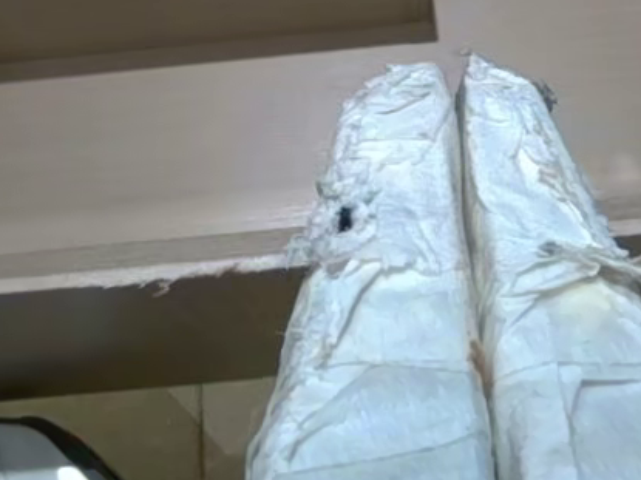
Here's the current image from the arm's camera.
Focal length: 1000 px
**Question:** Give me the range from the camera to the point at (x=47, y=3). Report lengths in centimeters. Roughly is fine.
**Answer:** I'd estimate 56 centimetres.

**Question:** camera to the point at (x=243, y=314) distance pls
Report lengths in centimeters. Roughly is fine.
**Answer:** I'd estimate 42 centimetres.

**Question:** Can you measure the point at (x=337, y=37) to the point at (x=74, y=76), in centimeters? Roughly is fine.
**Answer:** Straight line: 16 centimetres.

